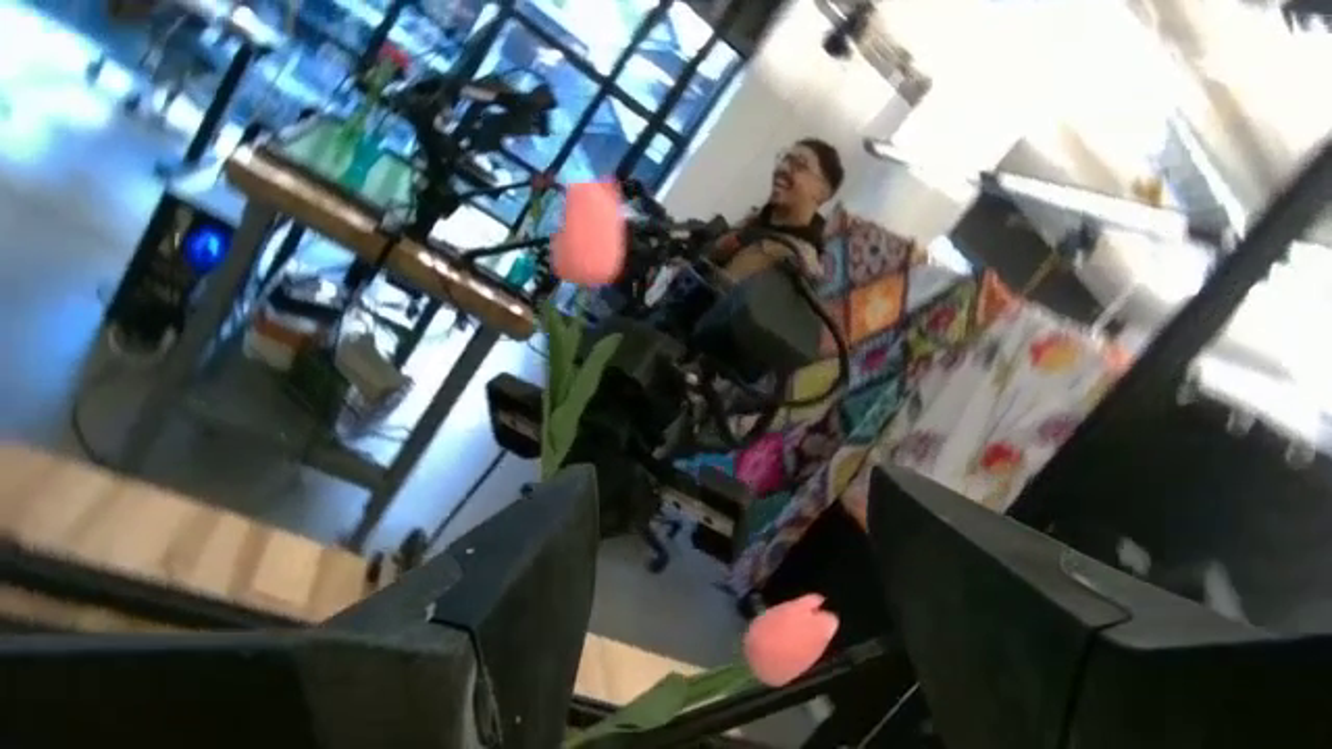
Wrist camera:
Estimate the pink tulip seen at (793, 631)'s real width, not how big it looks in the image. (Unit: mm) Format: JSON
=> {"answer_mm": 31}
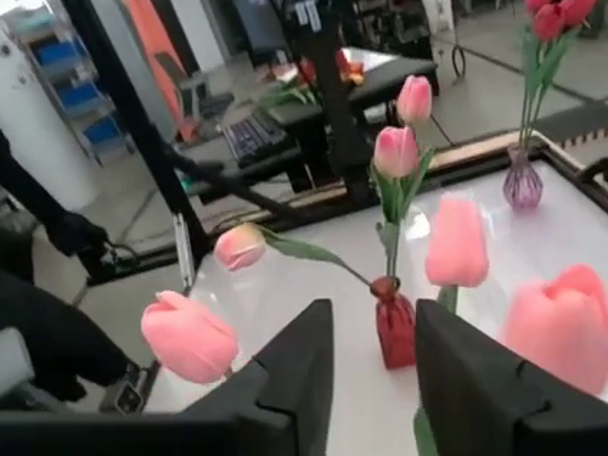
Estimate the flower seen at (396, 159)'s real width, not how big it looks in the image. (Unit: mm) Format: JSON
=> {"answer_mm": 35}
